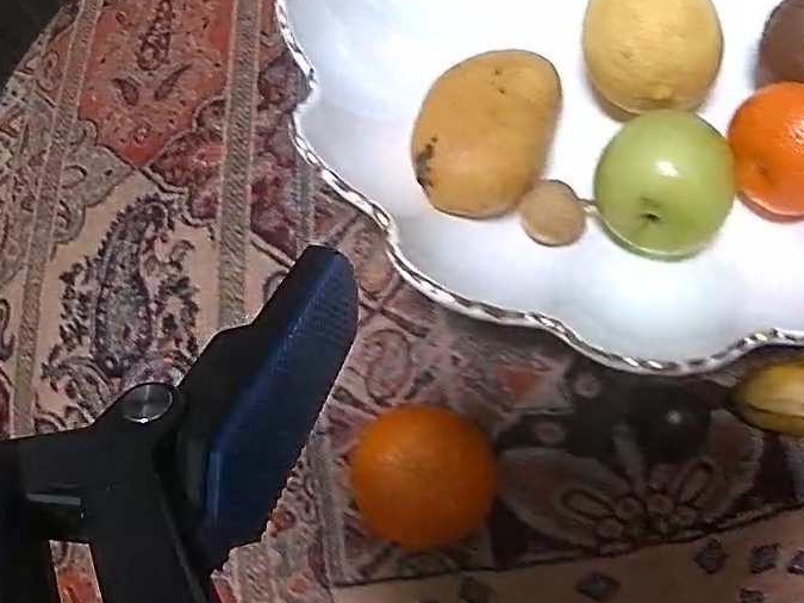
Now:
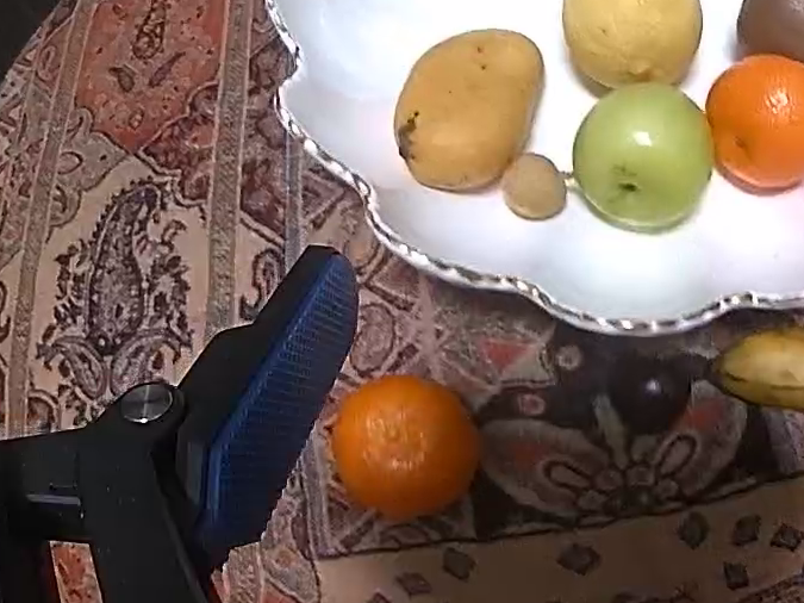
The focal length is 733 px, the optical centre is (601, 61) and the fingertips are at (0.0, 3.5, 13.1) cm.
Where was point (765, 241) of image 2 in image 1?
[786, 270]
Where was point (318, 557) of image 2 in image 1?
[335, 585]
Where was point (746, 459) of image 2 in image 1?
[763, 487]
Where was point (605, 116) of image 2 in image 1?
[628, 144]
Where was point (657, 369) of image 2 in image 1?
[677, 398]
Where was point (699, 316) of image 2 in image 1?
[726, 354]
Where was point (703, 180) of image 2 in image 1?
[724, 208]
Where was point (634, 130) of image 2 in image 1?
[657, 159]
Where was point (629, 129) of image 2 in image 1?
[652, 158]
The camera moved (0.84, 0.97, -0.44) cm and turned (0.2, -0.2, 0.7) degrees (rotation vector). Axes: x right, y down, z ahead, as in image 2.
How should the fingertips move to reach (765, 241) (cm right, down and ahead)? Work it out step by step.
In image 1: (786, 270)
Lens distortion: too large to triangulate
Depth by eye ≈ 25.2 cm
Right of the camera ≈ 5.9 cm
Down from the camera ≈ 6.4 cm
From the fingertips = (right, down, depth) - fingertips = (5.9, 6.4, 25.2) - (0.0, 3.5, 13.1) = (5.9, 2.9, 12.1) cm
Between the fingers? no
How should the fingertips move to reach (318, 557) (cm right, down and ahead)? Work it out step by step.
In image 1: (335, 585)
Lens distortion: too large to triangulate
Depth by eye ≈ 18.4 cm
Right of the camera ≈ -9.1 cm
Down from the camera ≈ 16.0 cm
From the fingertips = (right, down, depth) - fingertips = (-9.1, 16.0, 18.4) - (0.0, 3.5, 13.1) = (-9.1, 12.5, 5.3) cm
Between the fingers? no
